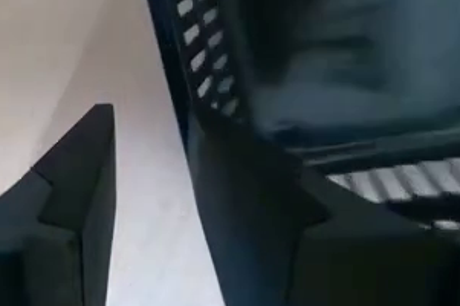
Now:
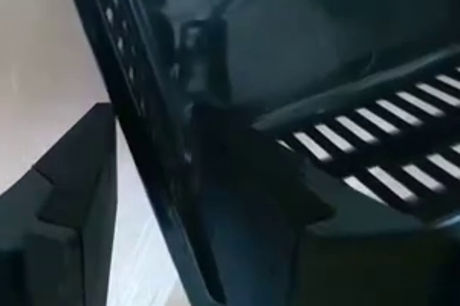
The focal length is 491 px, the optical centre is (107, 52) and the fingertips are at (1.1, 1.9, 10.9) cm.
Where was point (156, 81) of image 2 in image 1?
[244, 95]
